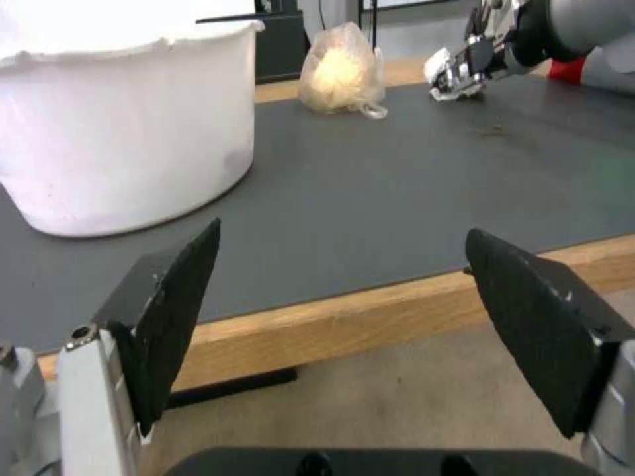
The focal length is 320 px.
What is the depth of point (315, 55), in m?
0.41
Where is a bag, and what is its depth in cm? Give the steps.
Pixel: (342, 71)
Edge pixels: (303, 63), (382, 73)
Span in pixels = √((382 − 303)² + (73 − 63)²) = 80 px
Physical span ≈ 10.2 cm
Distance from the camera = focal length × physical span / span in pixels = 320 × 10.2 / 80 = 40.8 cm
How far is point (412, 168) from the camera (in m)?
0.27
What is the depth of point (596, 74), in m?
0.42
